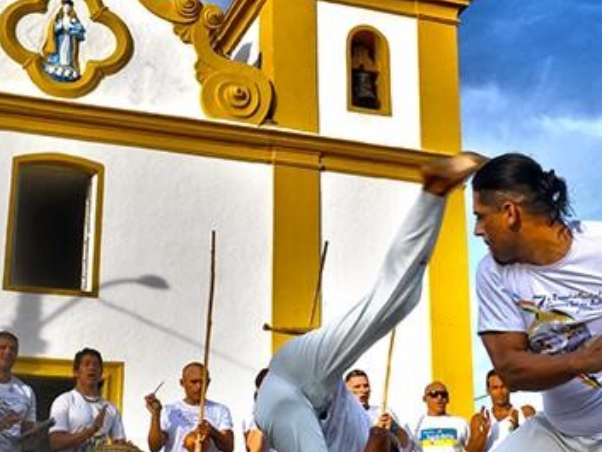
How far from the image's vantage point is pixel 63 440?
29.7ft

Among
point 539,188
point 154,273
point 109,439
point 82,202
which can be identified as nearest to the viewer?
point 539,188

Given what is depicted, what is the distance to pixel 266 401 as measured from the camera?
5.89m

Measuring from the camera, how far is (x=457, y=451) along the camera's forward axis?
10.4 metres

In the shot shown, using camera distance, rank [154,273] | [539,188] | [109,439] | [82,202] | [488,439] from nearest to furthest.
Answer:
[539,188], [109,439], [488,439], [154,273], [82,202]

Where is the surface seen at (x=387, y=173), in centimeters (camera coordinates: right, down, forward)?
(123, -75, 1691)

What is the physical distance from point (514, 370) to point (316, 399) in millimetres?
2077

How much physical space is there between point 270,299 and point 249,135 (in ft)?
7.32

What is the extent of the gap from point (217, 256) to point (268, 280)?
2.41 ft

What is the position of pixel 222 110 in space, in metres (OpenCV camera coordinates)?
(-1.05, -1.57, 16.41)

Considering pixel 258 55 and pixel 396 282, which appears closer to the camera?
pixel 396 282

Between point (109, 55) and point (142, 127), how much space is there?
123cm

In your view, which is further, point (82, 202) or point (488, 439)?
point (82, 202)

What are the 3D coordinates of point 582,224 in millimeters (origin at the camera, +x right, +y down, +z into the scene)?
(1005, -6, 4253)

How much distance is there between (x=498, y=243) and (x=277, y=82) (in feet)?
42.5

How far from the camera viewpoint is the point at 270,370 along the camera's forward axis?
6113 mm

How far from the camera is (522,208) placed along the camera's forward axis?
4.13 m

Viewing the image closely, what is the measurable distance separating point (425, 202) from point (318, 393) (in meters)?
1.51

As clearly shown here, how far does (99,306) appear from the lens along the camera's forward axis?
14.8 meters

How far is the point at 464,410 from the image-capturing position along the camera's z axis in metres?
15.6

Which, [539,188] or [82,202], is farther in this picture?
[82,202]

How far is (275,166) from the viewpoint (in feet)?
53.2

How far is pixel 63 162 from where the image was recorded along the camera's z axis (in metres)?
15.4
